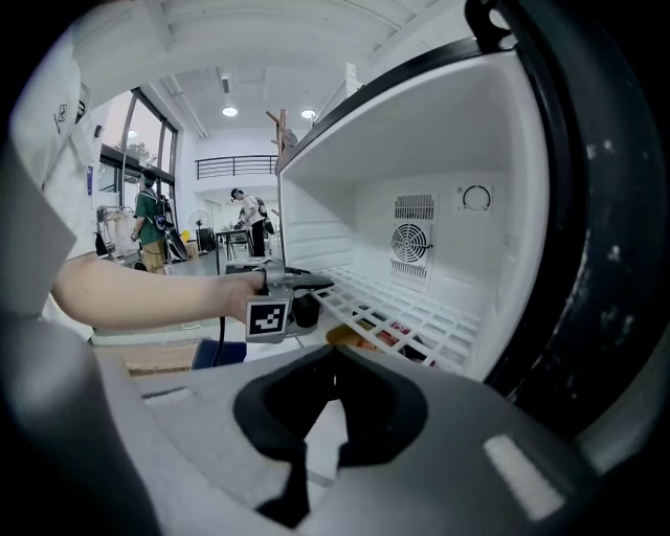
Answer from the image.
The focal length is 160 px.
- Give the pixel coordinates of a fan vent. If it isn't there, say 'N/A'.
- 409,242
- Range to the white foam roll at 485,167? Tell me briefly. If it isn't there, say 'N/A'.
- N/A
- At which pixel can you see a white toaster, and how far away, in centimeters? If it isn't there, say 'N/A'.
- N/A
